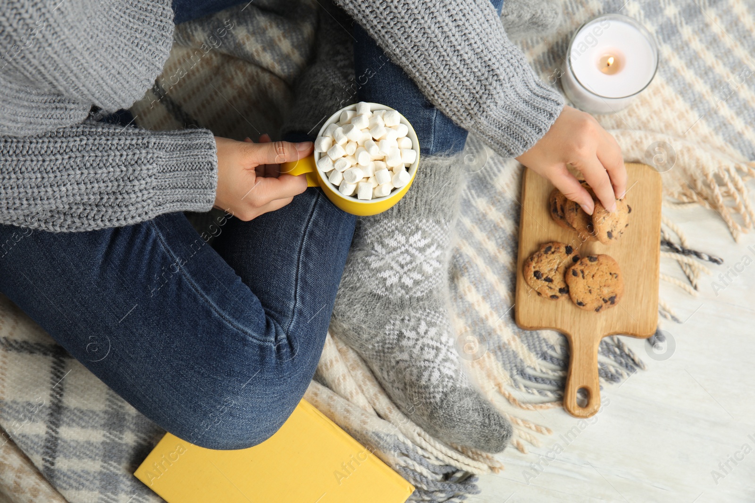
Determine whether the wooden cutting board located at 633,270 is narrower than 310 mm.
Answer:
yes
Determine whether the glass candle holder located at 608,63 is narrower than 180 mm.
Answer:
yes
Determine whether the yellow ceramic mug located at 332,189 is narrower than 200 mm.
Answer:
yes
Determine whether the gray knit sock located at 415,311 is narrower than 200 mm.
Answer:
yes
